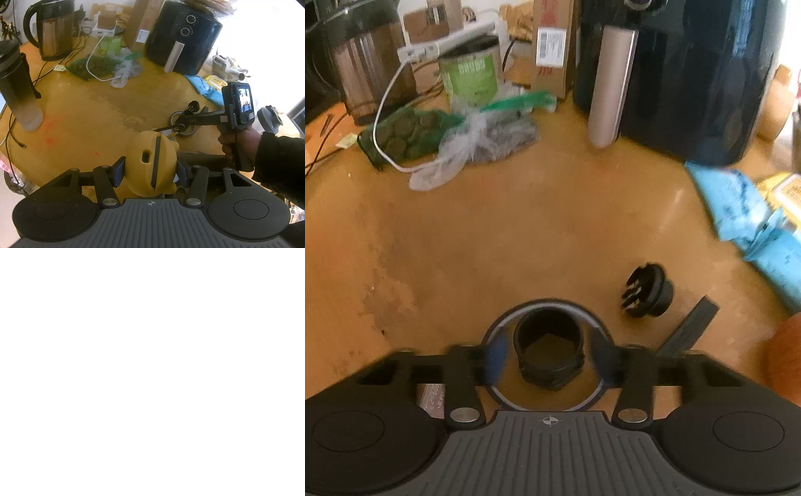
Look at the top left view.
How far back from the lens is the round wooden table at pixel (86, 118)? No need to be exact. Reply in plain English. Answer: Depth: 0.34 m.
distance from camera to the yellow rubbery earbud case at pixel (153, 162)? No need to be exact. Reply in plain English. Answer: 0.12 m or so.
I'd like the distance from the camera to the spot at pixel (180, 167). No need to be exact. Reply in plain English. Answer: Maybe 0.11 m.
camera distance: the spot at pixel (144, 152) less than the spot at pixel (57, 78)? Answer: yep
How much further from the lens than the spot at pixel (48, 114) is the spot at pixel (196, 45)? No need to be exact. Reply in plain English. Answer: By about 0.14 m.
